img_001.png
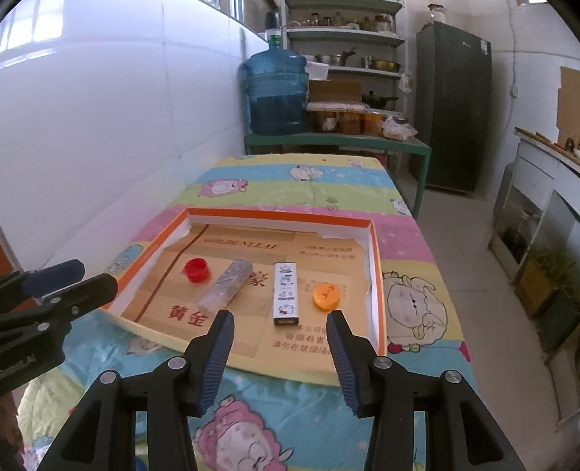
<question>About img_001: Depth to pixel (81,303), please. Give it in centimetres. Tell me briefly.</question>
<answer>The camera is 9.4 centimetres from pixel (81,303).</answer>
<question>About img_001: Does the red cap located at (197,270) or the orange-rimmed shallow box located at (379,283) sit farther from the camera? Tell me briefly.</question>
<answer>The red cap is farther.</answer>
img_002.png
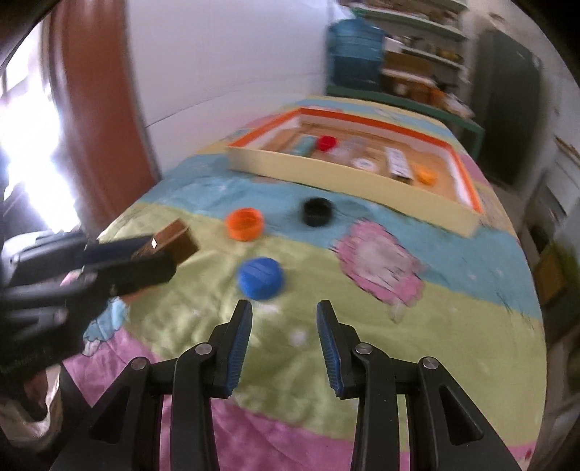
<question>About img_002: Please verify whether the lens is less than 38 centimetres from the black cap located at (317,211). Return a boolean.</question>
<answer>True</answer>
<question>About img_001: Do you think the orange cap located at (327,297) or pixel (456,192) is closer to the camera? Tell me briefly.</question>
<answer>Going with the orange cap located at (327,297).</answer>
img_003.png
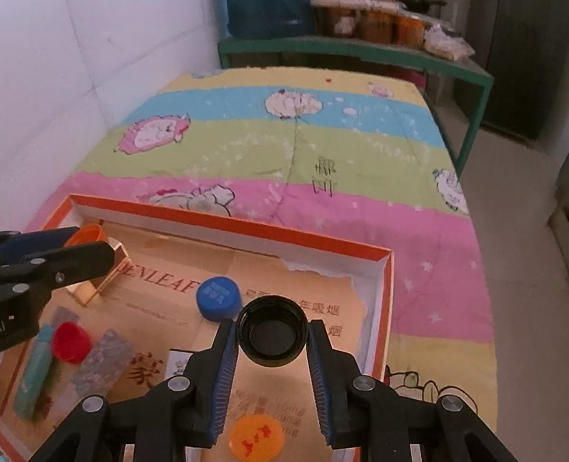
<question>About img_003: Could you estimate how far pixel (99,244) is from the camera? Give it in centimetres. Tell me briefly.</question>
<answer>About 12.9 centimetres from the camera.</answer>
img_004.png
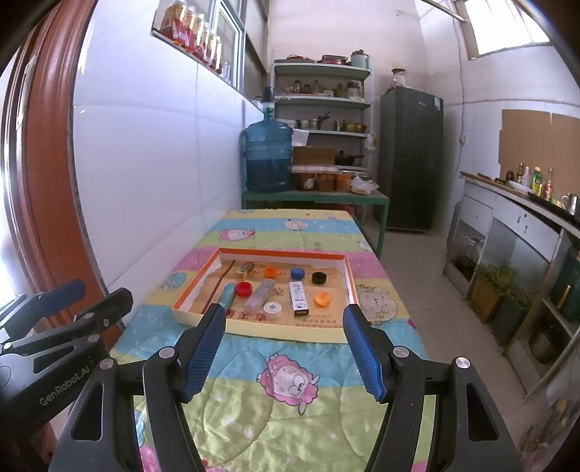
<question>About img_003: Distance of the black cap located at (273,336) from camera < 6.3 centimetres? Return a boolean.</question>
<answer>False</answer>
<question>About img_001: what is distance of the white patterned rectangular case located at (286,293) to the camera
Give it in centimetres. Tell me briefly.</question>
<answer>I'd say 24.8 centimetres.</answer>
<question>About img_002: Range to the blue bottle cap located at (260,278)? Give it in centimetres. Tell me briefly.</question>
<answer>Roughly 14.4 centimetres.</answer>
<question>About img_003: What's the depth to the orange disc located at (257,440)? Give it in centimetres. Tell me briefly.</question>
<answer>About 12.2 centimetres.</answer>
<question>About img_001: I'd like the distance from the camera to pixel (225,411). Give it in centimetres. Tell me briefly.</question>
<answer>The depth is 15.6 centimetres.</answer>
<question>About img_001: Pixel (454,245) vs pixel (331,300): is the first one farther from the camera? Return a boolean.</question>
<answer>True</answer>
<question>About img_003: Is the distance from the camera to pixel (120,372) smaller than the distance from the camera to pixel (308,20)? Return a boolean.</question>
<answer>True</answer>
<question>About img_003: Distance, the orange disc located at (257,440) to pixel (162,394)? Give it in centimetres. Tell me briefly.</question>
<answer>Best guess: 8.6 centimetres.</answer>
